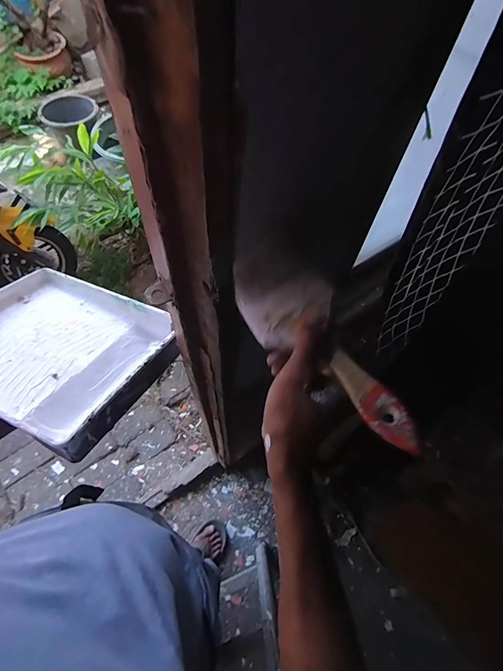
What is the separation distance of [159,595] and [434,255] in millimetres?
619

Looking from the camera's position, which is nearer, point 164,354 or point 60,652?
point 60,652

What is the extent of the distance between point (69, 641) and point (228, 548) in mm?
1118

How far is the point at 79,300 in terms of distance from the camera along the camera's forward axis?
0.691 meters

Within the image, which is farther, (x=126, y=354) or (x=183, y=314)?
(x=126, y=354)

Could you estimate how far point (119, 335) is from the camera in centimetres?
64.4

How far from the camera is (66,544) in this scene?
31.7 cm

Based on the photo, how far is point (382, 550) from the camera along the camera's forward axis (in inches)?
49.70

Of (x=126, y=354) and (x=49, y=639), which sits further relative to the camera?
(x=126, y=354)

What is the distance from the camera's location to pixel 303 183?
296mm

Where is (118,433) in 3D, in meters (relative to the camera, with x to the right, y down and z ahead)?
(-0.563, 0.416, 1.479)

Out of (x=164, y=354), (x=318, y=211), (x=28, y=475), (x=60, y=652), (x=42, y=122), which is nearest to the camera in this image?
(x=60, y=652)

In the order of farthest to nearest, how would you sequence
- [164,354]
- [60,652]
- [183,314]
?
[164,354]
[183,314]
[60,652]

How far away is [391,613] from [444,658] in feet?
0.704

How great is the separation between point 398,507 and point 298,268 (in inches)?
49.17

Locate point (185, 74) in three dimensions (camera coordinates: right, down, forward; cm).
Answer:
(-3.2, -12.5, 16.7)

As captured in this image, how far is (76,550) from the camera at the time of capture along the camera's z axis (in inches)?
12.39

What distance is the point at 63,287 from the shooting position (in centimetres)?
69.9

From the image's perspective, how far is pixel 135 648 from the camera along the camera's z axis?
0.882 ft

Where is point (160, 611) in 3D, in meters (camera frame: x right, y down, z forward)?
(-0.082, 0.249, 0.315)

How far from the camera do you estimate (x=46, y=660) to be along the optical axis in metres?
0.215

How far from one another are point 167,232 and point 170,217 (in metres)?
0.020

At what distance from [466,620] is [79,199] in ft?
6.935
